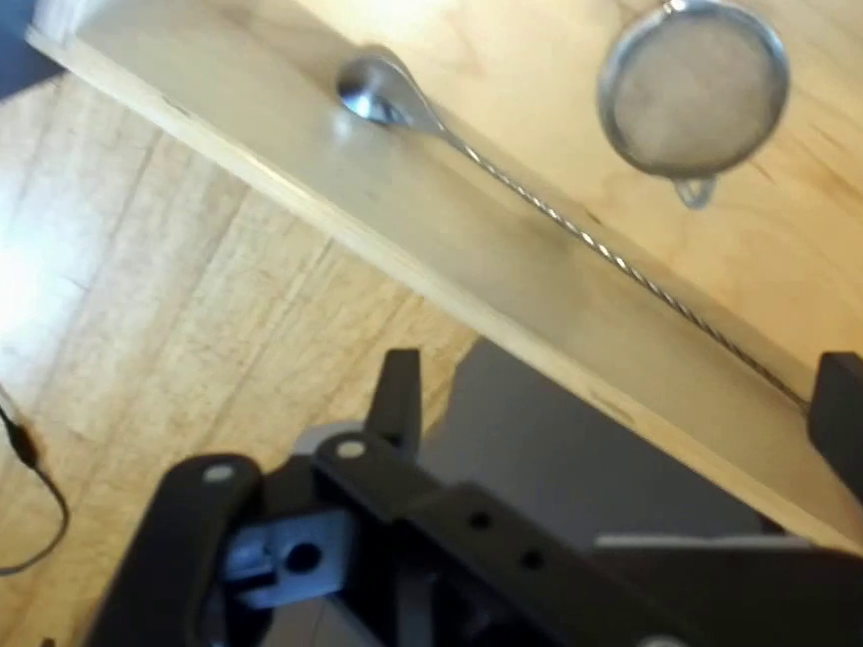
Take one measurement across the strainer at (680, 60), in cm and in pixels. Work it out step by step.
Actual size: about 7.5 cm
Edge pixels: (625, 31), (781, 115)
Size in pixels = sqrt((781 - 625)^2 + (115 - 31)^2) = 177 px
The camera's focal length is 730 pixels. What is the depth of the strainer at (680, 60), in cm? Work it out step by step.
Depth = focal length * actual size / size in pixels = 730 * 7.5 / 177 = 30.9 cm
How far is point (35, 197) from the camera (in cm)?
108.5
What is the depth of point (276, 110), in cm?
28.0
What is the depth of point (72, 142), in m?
1.03
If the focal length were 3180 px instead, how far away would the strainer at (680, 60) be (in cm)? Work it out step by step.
Depth = focal length * actual size / size in pixels = 3180 * 7.5 / 177 = 134.7 cm
